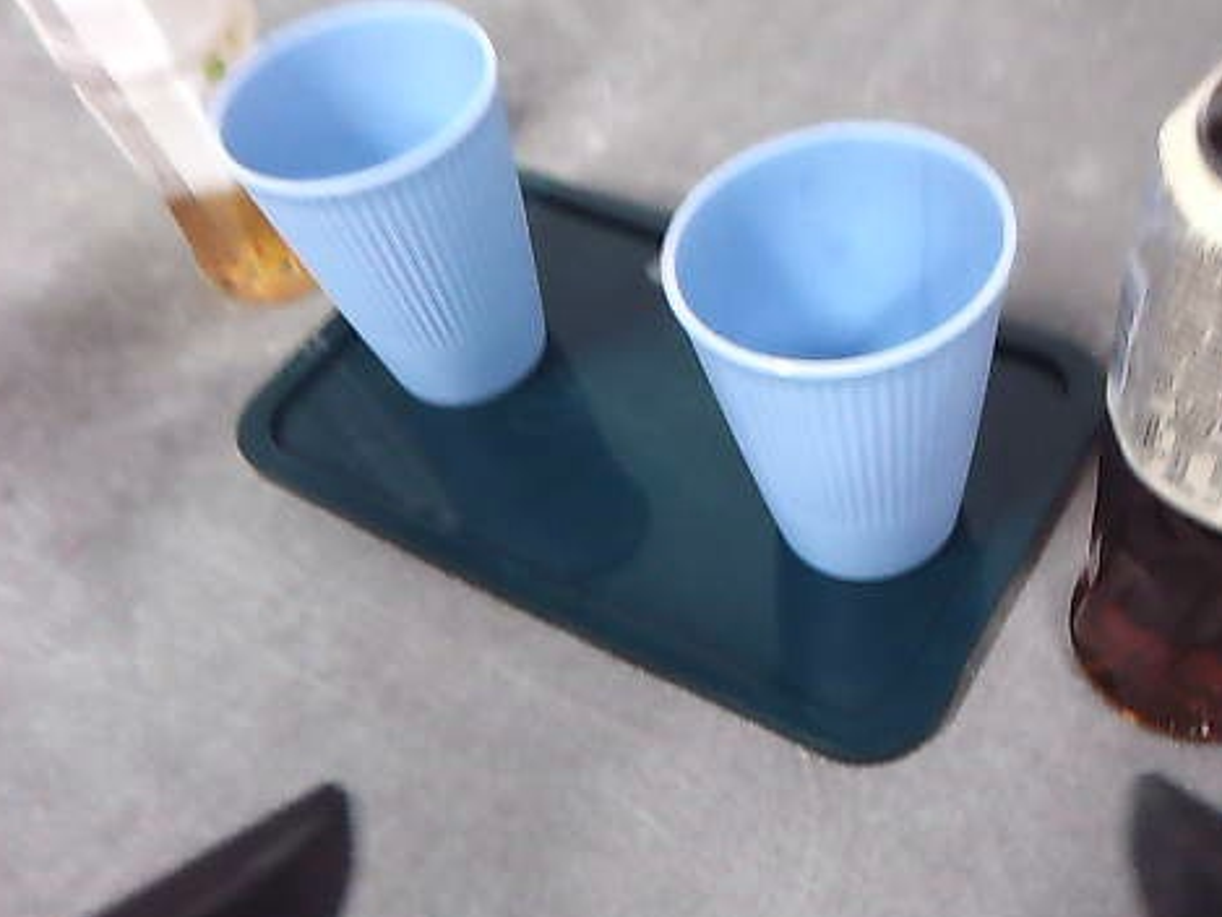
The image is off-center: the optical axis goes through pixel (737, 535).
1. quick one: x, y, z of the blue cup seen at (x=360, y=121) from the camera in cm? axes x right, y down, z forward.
(-11.8, -13.0, 37.0)
